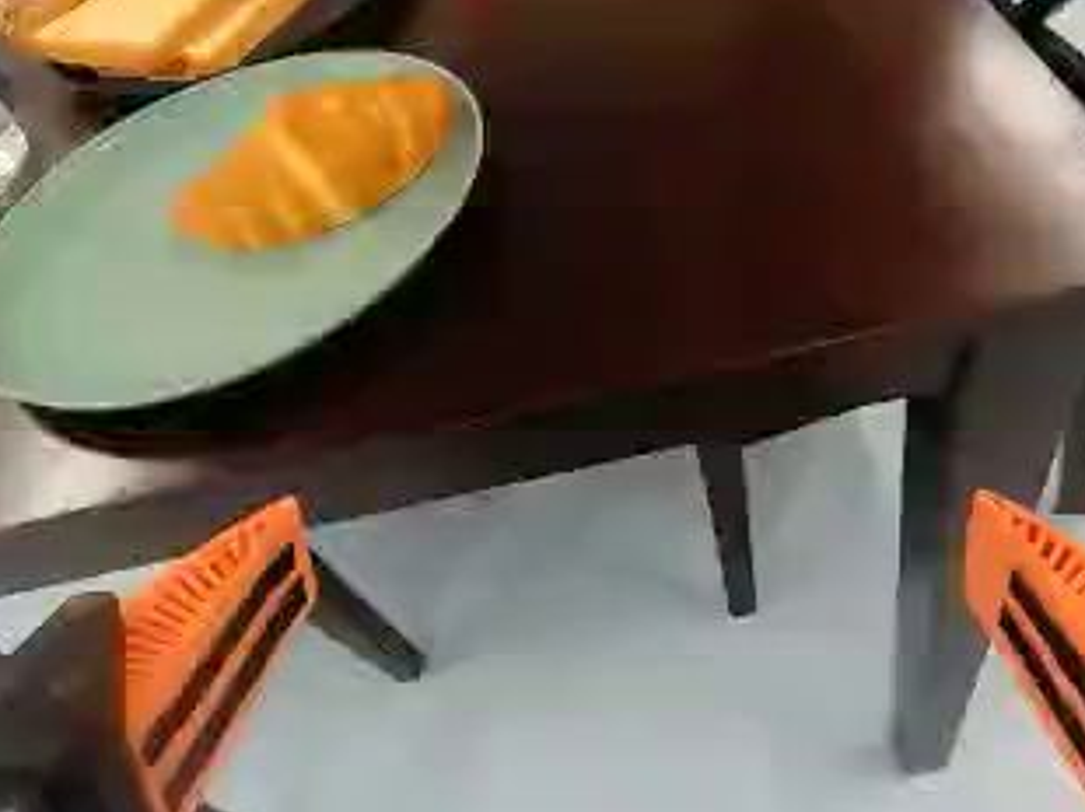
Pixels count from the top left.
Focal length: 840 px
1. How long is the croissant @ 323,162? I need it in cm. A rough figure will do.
Taking its longest dimension, the croissant @ 323,162 measures about 13 cm.
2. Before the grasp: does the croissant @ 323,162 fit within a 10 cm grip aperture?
Yes.
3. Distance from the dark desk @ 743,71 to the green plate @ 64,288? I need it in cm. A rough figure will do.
Between the green plate @ 64,288 and the dark desk @ 743,71, the distance is 33 cm.
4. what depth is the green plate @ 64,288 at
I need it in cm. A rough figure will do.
The distance from the camera to the green plate @ 64,288 is 38 cm.
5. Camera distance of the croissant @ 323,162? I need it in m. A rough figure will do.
Seen from the camera, the croissant @ 323,162 lies at a depth of 0.36 m.
